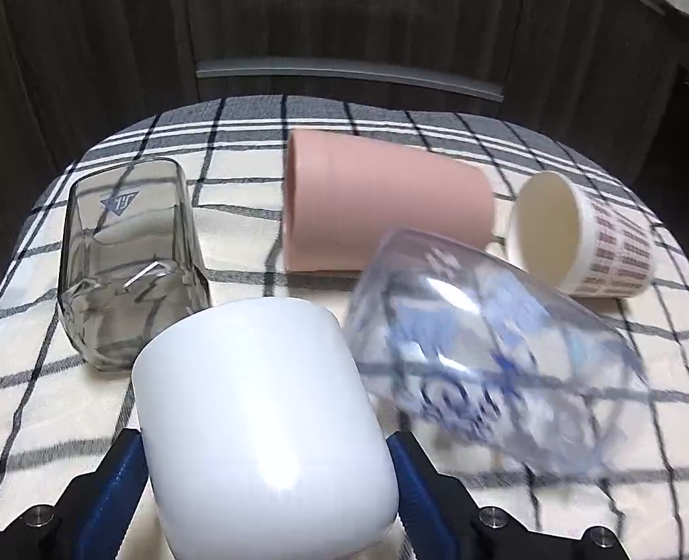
squat white ceramic cup visible: true
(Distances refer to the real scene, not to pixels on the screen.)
est. distance point x=62, y=478 to point x=314, y=66: 0.751 m
camera-to-point x=513, y=84 distance: 0.712 m
